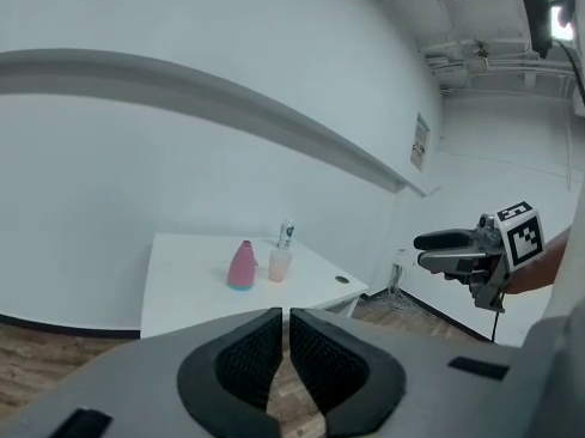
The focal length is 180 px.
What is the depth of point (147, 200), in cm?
73.2
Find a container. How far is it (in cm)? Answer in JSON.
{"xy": [242, 266], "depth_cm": 51.7}
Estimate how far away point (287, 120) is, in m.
1.00
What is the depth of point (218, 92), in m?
0.76
